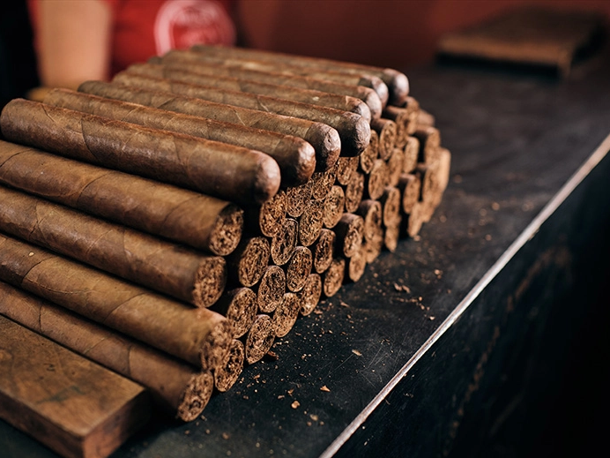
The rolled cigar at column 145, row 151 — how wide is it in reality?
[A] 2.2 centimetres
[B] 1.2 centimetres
A

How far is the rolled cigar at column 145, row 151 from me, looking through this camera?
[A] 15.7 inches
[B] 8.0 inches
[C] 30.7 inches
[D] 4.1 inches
A

